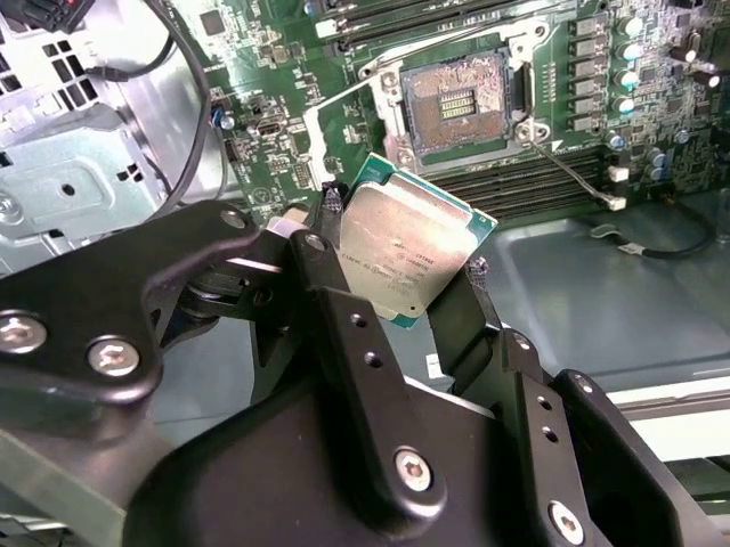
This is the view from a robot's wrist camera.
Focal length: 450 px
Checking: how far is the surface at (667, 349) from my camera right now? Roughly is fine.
21 cm.
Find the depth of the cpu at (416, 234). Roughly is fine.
About 14 cm from the camera.
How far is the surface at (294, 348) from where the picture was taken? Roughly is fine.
10 cm, roughly.
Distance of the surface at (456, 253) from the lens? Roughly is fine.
I'd say 15 cm.
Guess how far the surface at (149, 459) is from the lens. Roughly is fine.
Maybe 6 cm.
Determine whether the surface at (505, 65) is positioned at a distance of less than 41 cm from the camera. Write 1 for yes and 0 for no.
1
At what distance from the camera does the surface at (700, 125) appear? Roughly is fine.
Looks like 26 cm.
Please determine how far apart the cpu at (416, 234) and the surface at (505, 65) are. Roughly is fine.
roughly 15 cm
